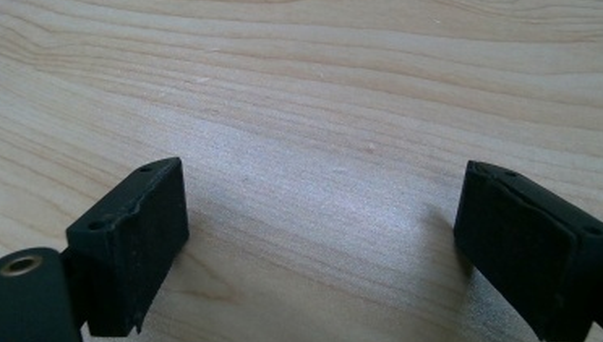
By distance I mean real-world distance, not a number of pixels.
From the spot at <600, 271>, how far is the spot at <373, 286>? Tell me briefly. ~4.9cm
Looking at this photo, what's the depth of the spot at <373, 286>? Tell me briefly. Around 9.6cm.
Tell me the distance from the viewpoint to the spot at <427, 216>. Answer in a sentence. The spot at <427, 216> sits about 10.5cm away.
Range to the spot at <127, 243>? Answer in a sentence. That's 6.2cm.
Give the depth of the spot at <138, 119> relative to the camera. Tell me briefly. Depth: 11.8cm.
